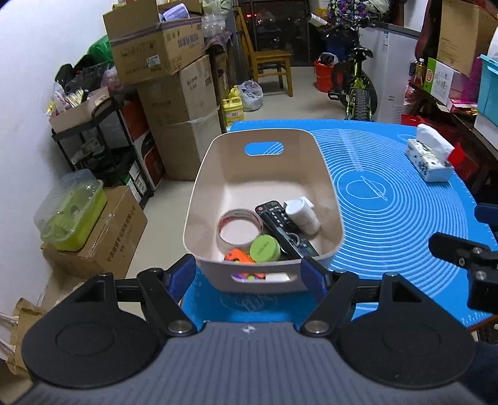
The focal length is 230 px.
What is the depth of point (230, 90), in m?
1.732
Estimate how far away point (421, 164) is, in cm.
45.7
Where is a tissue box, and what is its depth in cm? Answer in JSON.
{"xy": [431, 169], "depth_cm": 41.8}
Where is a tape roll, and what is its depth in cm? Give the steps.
Position in the image: (242, 214)
Opposite edges: (216, 232), (262, 228)
Apparent size = √((262 - 216)² + (232 - 228)²) = 46 px
Physical size ≈ 8.2 cm
Depth = focal length · physical size / apparent size = 230 · 8.2 / 46 = 41.0 cm
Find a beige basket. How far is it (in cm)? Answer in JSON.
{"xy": [232, 179], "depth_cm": 50.1}
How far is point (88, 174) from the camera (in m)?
0.786
